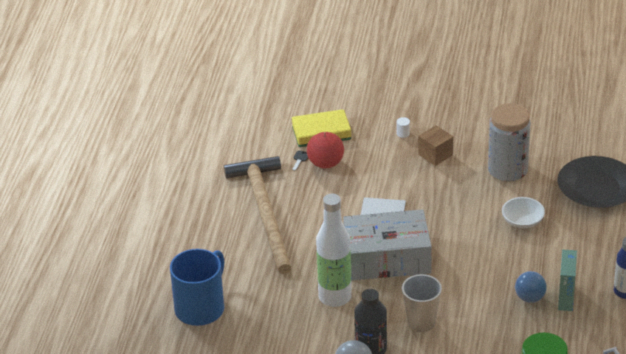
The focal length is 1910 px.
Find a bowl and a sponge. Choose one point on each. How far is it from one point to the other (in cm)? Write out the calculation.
Bowl: pixel (523, 212), depth ≈ 362.0 cm
Sponge: pixel (320, 125), depth ≈ 380.8 cm
Difference across the image ≈ 42.1 cm
Depth difference = 380.8 − 362.0 = 18.8 cm
Total distance = √(difference across the image² + depth difference²) = √(42.1² + 18.8²) = 46.1 cm
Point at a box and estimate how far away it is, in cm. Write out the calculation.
Position in the image: (389, 244)
Opposite edges: (351, 248), (429, 241)
Span in the image = √((429 − 351)² + (248 − 241)²) = 78 px
Actual span ≈ 14.4 cm
Distance from the camera = focal length × actual span / span in the image = 1910 × 14.4 / 78 = 352.6 cm
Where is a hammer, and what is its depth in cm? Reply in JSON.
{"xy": [263, 203], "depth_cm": 363.2}
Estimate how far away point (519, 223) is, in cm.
356.8
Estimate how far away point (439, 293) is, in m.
3.342
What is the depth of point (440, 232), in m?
3.590
